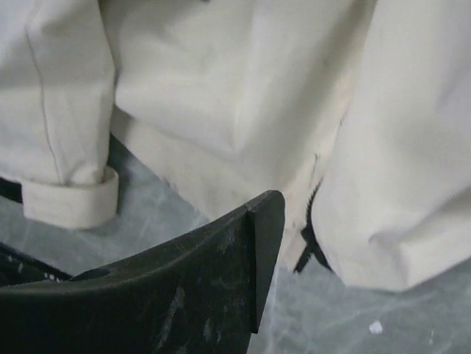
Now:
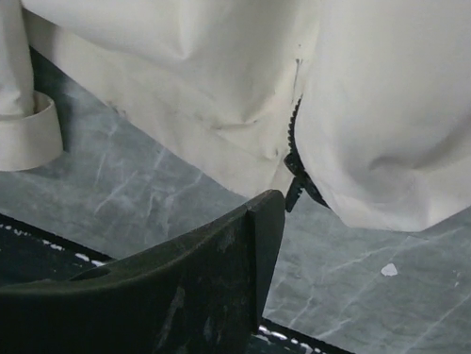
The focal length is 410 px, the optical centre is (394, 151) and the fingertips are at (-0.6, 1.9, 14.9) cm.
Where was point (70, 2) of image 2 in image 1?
[153, 105]
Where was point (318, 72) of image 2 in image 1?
[336, 171]
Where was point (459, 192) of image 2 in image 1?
[432, 261]
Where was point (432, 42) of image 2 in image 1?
[415, 158]
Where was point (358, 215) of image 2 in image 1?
[354, 275]
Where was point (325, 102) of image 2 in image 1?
[337, 188]
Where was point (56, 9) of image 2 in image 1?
[141, 109]
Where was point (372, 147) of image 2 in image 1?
[369, 222]
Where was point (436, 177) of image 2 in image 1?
[416, 249]
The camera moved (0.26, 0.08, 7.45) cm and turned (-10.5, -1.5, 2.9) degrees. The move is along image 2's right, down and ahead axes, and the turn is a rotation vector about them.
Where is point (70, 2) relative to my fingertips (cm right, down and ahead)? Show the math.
Match in image 1: (153, 105)
Lens distortion: small
With the camera's turn undone = (153, 105) rotated by (10.5, 1.5, -2.9) degrees = (155, 40)
Shift in x = 155 - 70 = 85 px
Pixels from centre = 155 - 394 = -239 px
Depth = (focal length * move right - pixels from centre * move ahead) / shift = (410 * 0.26 - (-239) * 7.45) / 85 = (106.6 - (-1780.55)) / 85 = 1887.15 / 85 = 22.2 cm
Right of the camera ~ -17.8 cm
Down from the camera ~ -8.1 cm
From the fingertips = (right, down, depth) - fingertips = (-17.8, -8.1, 22.2) - (-0.6, 1.9, 14.9) = (-17.2, -10.0, 7.3) cm
Would closing now pinch that exact spot? no
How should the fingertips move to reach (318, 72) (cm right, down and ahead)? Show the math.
Match in image 1: (336, 171)
Lens distortion: small
With the camera's turn undone = (336, 171) rotated by (10.5, 1.5, -2.9) degrees = (346, 98)
Shift in x = 346 - 318 = 28 px
Pixels from centre = 346 - 394 = -48 px
Depth = (focal length * move right - pixels from centre * move ahead) / shift = (410 * 0.26 - (-48) * 7.45) / 28 = (106.6 - (-357.6)) / 28 = 464.2 / 28 = 16.6 cm
Right of the camera = (x - centre x) * depth / focal length = (318 - 394) * 16.6 / 410 = -3.1 cm
Down from the camera = (y - centre y) * depth / focal length = (72 - 151) * 16.6 / 410 = -3.2 cm
From the fingertips = (right, down, depth) - fingertips = (-3.1, -3.2, 16.6) - (-0.6, 1.9, 14.9) = (-2.5, -5.1, 1.7) cm
Would closing now pinch that exact spot? no
